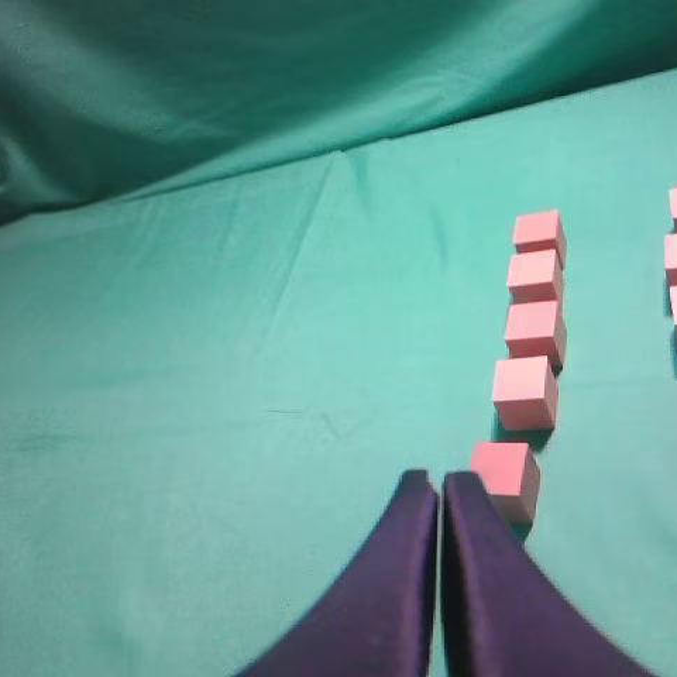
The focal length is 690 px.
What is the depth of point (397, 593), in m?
0.079
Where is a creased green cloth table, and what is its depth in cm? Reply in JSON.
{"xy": [198, 425], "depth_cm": 49.5}
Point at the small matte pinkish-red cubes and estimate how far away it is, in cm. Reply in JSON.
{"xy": [529, 392], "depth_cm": 38.2}
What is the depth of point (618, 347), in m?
0.417
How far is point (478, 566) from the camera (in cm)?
8.5
